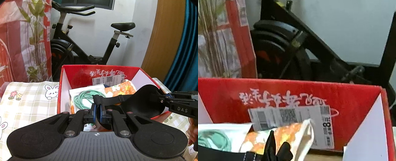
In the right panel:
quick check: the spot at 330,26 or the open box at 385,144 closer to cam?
The open box at 385,144.
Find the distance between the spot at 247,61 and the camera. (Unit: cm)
101.5 cm.
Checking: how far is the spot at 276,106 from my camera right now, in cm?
34.1 cm.
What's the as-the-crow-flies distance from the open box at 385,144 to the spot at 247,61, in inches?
34.6 in.
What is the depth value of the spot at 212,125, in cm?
31.4 cm.
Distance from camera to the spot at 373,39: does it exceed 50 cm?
Yes.
